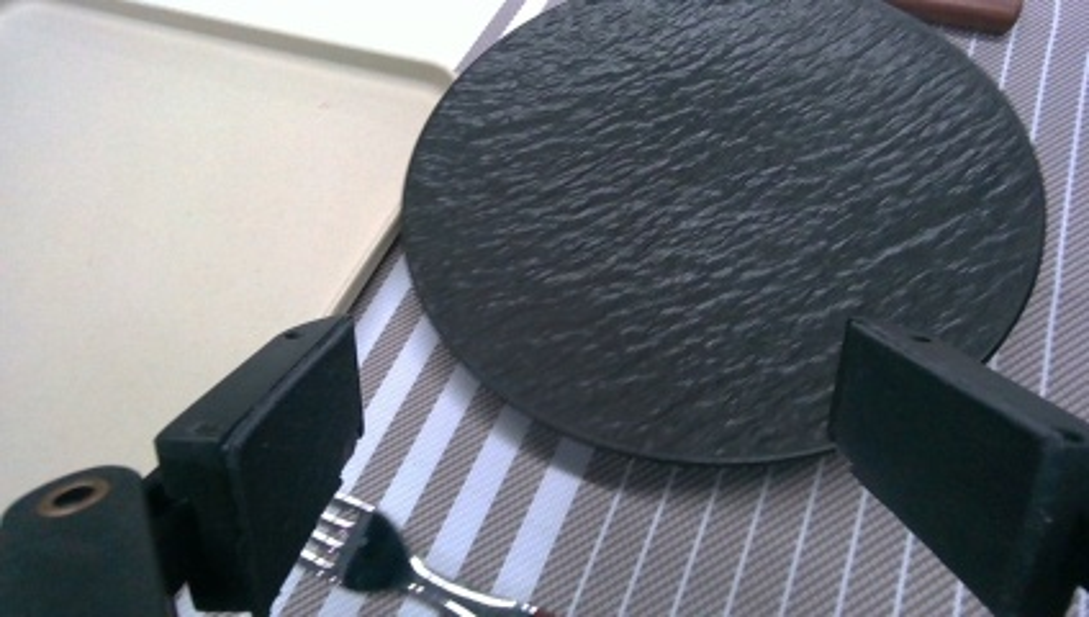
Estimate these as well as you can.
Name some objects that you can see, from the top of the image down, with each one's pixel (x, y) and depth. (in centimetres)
1. beige tray: [178, 194]; 25.9 cm
2. black round slate plate: [651, 230]; 19.7 cm
3. metal fork: [353, 543]; 17.3 cm

